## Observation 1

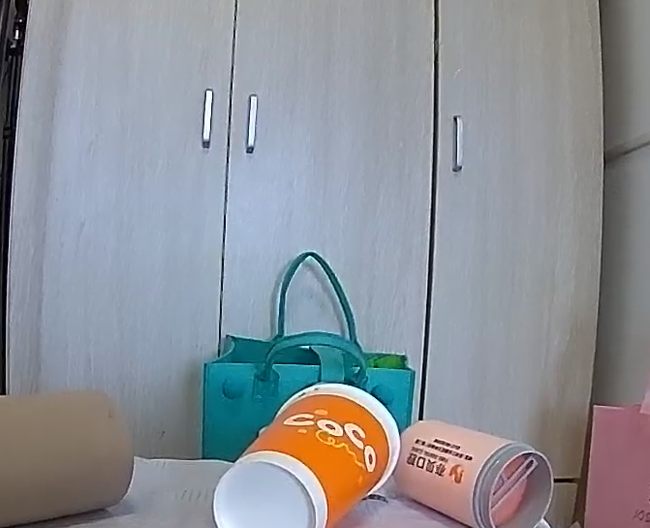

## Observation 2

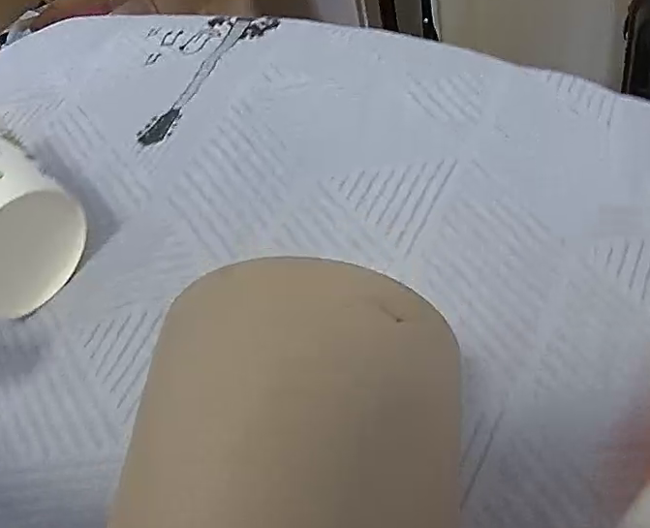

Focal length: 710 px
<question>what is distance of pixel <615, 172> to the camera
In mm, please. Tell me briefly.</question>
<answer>256 millimeters from the camera.</answer>
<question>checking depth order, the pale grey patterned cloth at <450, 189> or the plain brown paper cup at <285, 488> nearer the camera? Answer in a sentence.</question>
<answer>That's the plain brown paper cup.</answer>
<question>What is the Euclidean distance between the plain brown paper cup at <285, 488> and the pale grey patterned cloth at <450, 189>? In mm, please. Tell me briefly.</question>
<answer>Roughly 172 millimeters in a straight line.</answer>
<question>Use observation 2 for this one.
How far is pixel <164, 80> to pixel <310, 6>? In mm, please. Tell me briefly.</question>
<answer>About 922 millimeters, straight-line.</answer>
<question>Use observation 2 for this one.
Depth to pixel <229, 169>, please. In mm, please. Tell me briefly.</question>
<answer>Depth: 282 millimeters.</answer>
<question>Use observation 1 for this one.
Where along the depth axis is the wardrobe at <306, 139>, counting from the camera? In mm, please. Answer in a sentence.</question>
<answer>The wardrobe at <306, 139> sits about 1186 millimeters away.</answer>
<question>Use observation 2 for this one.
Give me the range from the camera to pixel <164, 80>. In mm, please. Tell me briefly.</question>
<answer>Roughly 330 millimeters.</answer>
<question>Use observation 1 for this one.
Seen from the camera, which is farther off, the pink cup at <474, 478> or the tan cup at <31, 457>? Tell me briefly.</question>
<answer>Farther: the pink cup</answer>
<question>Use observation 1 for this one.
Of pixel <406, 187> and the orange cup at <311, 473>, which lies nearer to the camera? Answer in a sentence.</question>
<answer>The orange cup at <311, 473> is closest.</answer>
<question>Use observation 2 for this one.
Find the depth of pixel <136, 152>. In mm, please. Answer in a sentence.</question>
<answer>Its depth is about 299 millimeters.</answer>
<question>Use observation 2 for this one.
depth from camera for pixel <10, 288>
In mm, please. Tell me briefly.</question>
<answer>Roughly 238 millimeters from the viewpoint.</answer>
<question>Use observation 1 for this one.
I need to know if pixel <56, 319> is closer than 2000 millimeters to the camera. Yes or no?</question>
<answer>yes</answer>
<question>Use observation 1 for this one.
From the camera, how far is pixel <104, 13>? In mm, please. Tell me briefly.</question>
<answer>1126 millimeters, roughly.</answer>
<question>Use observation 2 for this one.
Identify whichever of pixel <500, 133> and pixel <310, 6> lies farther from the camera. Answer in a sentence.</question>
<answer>It's pixel <310, 6>.</answer>
